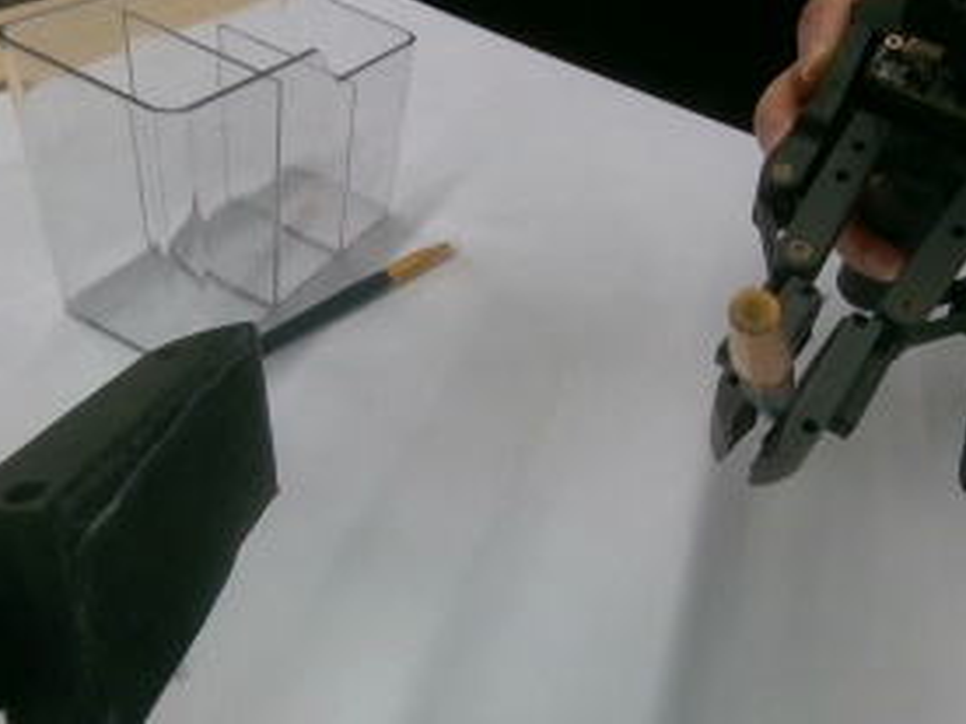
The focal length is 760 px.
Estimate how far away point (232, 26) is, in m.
0.274
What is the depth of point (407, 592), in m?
0.219
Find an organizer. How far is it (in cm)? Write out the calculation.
Pixel: (257, 190)
Edge pixels: (35, 196), (404, 97)
Size in pixels = sqrt((404 - 35)^2 + (196 - 97)^2) = 382 px
True size: about 13.1 cm
Distance = focal length * true size / size in pixels = 760 * 13.1 / 382 = 26.1 cm
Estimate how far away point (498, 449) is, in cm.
26.5
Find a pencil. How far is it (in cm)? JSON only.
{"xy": [414, 260], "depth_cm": 32.0}
